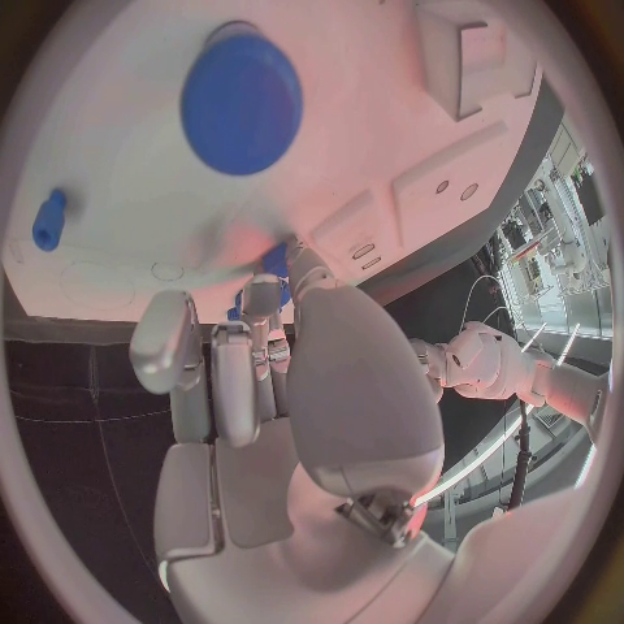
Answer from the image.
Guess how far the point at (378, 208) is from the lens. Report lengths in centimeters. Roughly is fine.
12 centimetres
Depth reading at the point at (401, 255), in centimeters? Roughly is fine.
23 centimetres
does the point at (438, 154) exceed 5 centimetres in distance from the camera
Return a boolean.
True
